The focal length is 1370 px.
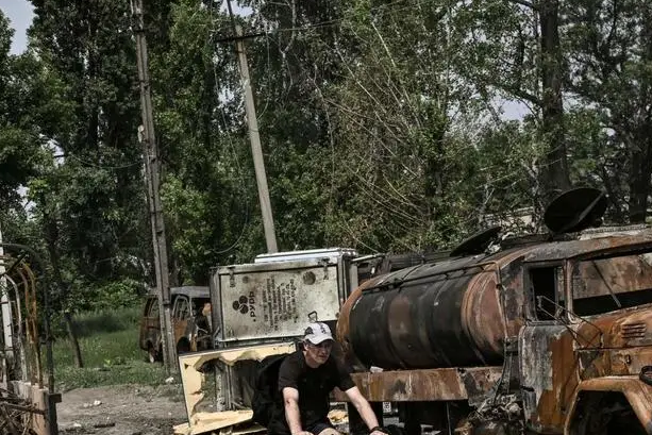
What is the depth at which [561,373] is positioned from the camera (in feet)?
36.9

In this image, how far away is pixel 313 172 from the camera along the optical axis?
39105 mm

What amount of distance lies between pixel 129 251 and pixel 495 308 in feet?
128

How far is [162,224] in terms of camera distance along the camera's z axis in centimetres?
2767

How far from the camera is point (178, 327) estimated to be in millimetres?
33105

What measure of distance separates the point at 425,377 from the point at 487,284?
1.46 m

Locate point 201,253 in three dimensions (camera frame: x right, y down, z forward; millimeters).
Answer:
(-3834, 1115, 42096)

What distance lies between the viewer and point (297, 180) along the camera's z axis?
1678 inches

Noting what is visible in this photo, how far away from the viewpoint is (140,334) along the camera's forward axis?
41.7 m

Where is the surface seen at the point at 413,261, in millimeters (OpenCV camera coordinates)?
(1063, 536, 16757)

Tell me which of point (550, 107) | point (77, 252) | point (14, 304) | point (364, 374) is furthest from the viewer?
point (77, 252)

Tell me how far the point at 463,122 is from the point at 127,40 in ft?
69.5

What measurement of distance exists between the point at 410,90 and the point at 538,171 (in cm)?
587

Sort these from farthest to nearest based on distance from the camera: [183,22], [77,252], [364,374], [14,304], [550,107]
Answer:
[77,252]
[183,22]
[550,107]
[364,374]
[14,304]

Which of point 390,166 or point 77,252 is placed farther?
point 77,252

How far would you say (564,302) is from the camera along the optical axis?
38.2ft

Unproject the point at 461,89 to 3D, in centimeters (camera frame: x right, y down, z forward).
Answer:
(289, -272, 2981)

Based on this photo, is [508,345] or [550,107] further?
[550,107]

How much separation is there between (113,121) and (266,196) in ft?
66.9

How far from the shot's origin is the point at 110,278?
50.6m

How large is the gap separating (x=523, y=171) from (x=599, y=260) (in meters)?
18.9

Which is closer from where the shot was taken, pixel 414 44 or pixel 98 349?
pixel 414 44

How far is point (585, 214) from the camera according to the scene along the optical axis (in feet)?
44.8
